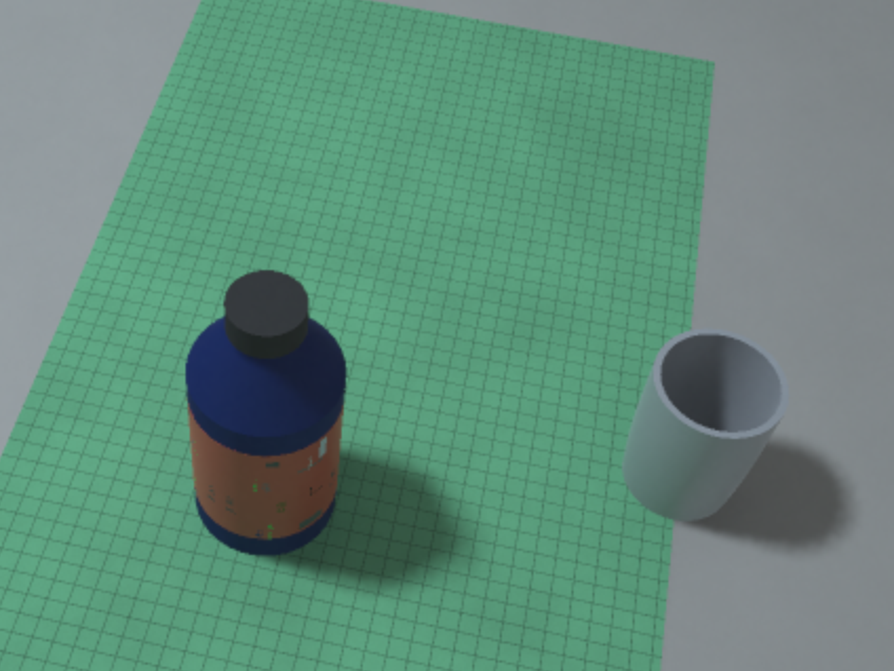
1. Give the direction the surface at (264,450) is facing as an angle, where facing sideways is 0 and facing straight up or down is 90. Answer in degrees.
0
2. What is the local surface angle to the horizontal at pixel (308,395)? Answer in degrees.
56
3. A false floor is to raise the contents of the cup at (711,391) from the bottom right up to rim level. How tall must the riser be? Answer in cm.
6.2
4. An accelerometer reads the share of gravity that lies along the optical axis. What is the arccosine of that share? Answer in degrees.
38
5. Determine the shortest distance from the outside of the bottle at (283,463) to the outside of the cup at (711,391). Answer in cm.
12.5
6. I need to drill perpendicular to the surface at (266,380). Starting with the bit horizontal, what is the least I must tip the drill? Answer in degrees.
34
